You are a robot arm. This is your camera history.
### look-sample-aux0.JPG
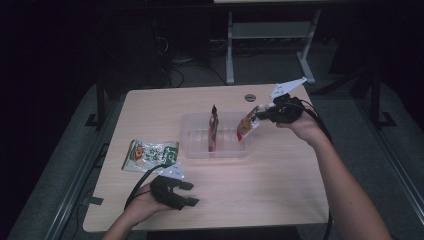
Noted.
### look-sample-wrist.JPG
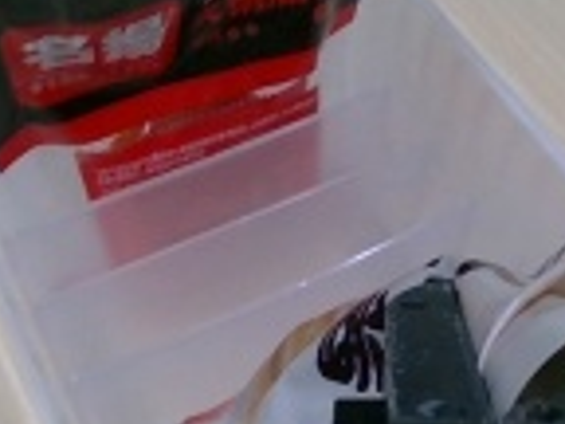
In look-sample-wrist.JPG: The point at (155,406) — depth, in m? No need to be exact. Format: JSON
{"result_m": 0.25}

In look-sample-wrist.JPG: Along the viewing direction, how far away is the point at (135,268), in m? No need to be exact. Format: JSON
{"result_m": 0.24}

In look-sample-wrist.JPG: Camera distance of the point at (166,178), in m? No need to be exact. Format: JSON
{"result_m": 0.25}

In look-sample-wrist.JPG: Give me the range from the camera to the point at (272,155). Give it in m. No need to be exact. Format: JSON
{"result_m": 0.27}

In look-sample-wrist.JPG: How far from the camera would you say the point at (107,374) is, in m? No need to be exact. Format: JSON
{"result_m": 0.24}

